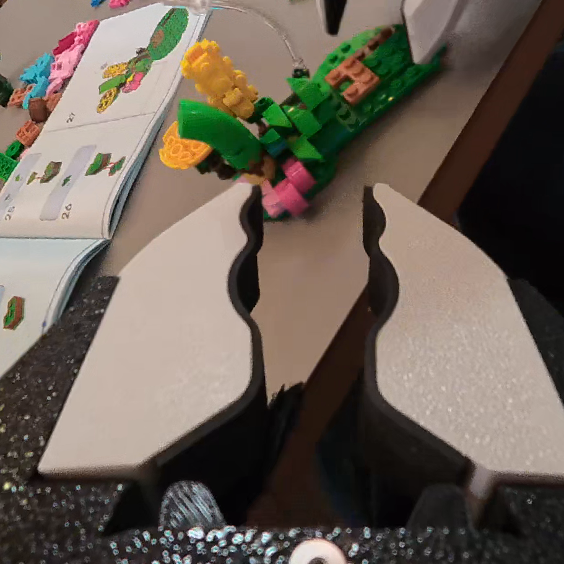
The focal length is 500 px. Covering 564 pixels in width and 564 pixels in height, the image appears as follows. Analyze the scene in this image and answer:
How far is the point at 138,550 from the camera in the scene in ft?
0.183

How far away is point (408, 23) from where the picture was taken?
173 millimetres

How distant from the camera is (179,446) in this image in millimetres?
69

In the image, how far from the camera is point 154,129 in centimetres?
28.8

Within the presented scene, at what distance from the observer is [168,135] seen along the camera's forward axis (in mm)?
234

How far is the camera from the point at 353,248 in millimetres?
191

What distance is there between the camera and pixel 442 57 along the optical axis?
7.99 inches
